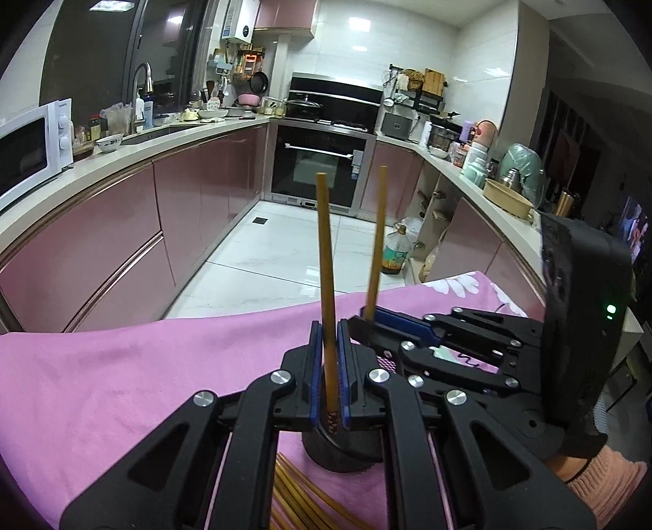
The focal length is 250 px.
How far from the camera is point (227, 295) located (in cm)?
126.7

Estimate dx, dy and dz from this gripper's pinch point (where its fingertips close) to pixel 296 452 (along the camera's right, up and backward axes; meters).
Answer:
(-0.027, -0.137, -0.049)

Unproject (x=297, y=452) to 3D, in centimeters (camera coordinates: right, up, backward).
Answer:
(-2.7, -17.2, -18.0)

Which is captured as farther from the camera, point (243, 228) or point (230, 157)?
point (243, 228)

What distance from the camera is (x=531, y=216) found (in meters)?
0.667

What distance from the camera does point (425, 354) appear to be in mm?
120

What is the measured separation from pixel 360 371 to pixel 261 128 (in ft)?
6.887

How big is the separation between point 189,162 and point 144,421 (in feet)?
3.711

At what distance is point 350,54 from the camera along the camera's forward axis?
5.974 feet

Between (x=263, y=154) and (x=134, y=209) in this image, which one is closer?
(x=134, y=209)

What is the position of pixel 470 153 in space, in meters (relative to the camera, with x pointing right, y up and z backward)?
(0.869, 0.664, -1.242)

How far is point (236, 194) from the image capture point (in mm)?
1675

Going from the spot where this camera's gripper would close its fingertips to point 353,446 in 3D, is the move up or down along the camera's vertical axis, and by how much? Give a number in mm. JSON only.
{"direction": "down", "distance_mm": 79}

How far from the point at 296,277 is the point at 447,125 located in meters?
1.464

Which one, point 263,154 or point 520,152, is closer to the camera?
point 520,152

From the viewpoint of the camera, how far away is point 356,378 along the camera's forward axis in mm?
81

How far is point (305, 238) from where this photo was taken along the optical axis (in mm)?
1853

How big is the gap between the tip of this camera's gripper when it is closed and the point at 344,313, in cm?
19.8

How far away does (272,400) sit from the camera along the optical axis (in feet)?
0.222

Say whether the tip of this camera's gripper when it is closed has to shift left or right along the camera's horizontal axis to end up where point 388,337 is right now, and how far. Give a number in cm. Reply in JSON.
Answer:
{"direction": "right", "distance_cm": 3.6}

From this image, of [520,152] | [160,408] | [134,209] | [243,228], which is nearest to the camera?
[160,408]

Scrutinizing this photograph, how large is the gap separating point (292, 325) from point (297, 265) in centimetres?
130.0

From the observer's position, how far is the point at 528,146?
1059 mm

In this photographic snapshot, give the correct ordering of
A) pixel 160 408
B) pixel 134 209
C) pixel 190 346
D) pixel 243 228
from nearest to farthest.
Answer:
pixel 160 408
pixel 190 346
pixel 134 209
pixel 243 228

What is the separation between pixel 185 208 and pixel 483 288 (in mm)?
1221

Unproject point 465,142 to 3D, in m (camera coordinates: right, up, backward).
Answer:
(0.927, 0.812, -1.364)

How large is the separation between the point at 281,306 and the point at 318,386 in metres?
1.249
